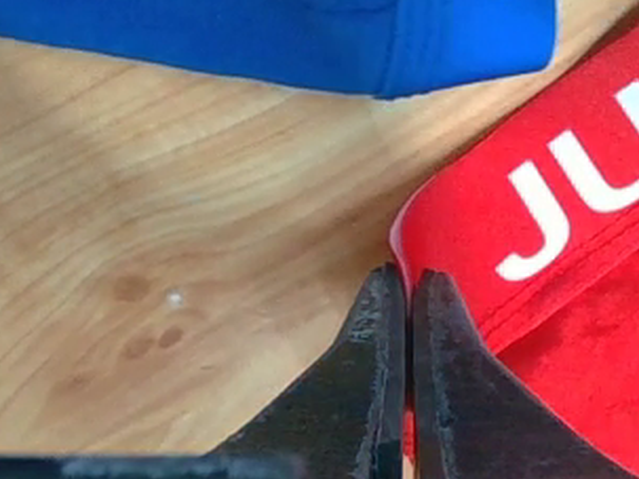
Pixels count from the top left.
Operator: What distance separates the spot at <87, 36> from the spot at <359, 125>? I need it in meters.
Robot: 0.04 m
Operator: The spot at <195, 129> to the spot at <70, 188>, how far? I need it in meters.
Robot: 0.02 m
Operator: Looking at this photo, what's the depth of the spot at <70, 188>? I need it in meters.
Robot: 0.14 m
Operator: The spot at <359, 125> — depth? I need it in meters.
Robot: 0.15 m
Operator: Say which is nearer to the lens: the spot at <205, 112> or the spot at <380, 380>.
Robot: the spot at <380, 380>
